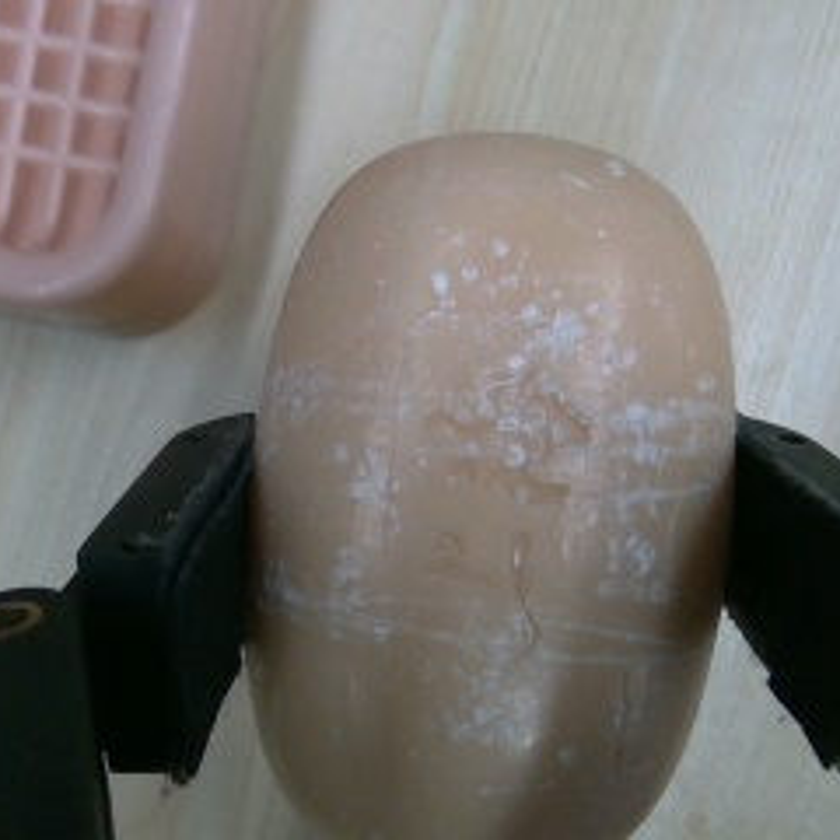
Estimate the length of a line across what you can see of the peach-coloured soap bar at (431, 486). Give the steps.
Actual size ≈ 5.1 cm
Opposite edges: (256, 480), (728, 497)
Size in pixels = √((728 - 256)² + (497 - 480)²) = 472 px
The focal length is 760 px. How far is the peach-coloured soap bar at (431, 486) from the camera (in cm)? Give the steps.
Depth = focal length × actual size / size in pixels = 760 × 5.1 / 472 = 8.2 cm
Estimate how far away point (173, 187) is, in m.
0.113
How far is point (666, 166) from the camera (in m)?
0.146
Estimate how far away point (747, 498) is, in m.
0.087
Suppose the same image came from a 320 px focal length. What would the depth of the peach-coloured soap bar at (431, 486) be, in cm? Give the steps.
Depth = focal length × actual size / size in pixels = 320 × 5.1 / 472 = 3.5 cm
